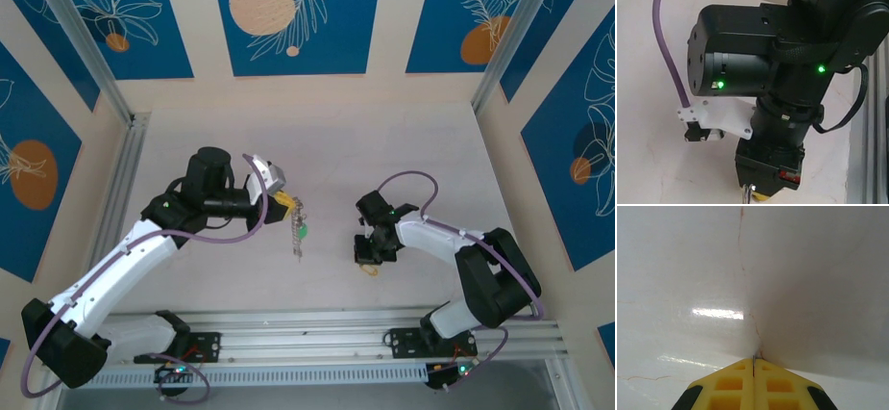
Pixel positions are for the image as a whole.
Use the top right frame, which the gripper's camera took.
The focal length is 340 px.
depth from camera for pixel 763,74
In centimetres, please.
Around 26.2cm.
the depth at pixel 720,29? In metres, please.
Approximately 0.235m.
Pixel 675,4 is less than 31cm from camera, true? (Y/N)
N
